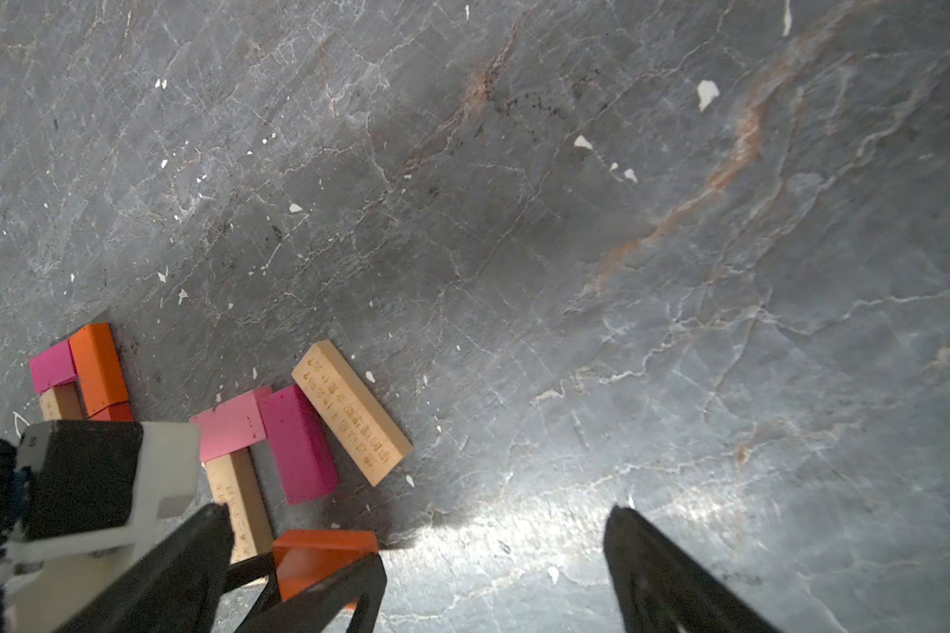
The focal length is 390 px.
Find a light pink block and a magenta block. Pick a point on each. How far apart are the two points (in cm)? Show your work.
Light pink block: pixel (231, 424), depth ~ 23.9 cm
Magenta block: pixel (292, 421), depth ~ 22.2 cm
Difference in the image plane ~ 4.4 cm
Depth difference = 23.9 - 22.2 = 1.7 cm
Straight-line distance = sqrt(difference in the image plane**2 + depth difference**2) = sqrt(4.4**2 + 1.7**2) = 4.7 cm
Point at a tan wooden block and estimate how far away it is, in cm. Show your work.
Position in the image: (377, 445)
Edge pixels: (305, 354), (394, 467)
Size in pixels = sqrt((394 - 305)**2 + (467 - 354)**2) = 144 px
Real size ~ 7.5 cm
Distance = focal length * real size / size in pixels = 390 * 7.5 / 144 = 20.3 cm
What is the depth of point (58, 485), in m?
0.115
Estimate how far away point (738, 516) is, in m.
0.157
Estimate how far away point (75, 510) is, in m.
0.116
